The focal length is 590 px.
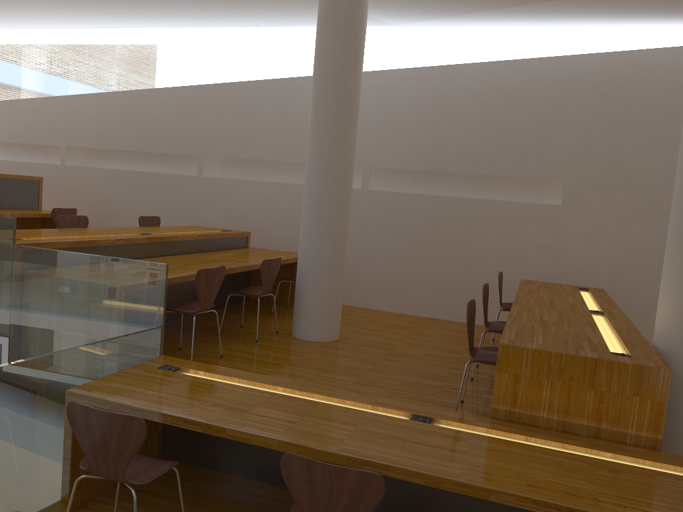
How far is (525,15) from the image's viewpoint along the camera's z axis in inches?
233

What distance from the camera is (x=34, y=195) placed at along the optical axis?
288 inches

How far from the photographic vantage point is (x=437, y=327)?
6.19 m

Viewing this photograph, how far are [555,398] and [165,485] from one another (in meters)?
2.08

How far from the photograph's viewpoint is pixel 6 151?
8.83 meters

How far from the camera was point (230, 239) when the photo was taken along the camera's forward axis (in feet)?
20.9

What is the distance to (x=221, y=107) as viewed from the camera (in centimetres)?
739

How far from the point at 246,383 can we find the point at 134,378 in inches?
22.6

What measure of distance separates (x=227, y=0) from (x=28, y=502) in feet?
17.8

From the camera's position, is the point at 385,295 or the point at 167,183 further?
the point at 167,183

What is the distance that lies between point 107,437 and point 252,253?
151 inches

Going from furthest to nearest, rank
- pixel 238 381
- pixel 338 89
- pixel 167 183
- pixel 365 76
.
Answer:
pixel 167 183 > pixel 365 76 > pixel 338 89 > pixel 238 381

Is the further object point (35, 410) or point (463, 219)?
point (463, 219)

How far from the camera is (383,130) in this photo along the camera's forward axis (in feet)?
22.1

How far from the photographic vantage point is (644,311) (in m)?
5.99

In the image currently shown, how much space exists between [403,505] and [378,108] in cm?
474

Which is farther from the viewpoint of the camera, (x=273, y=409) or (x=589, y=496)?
(x=273, y=409)

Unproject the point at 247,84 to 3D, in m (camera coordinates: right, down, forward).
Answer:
(-1.16, -2.11, 7.26)

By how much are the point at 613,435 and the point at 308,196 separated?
3100 millimetres

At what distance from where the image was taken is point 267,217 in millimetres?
7280

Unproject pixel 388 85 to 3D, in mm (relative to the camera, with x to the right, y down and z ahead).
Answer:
(532, -1936, 6693)

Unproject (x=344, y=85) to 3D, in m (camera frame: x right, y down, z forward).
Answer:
(0.03, -1.43, 4.93)

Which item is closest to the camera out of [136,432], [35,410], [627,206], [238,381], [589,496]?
[589,496]
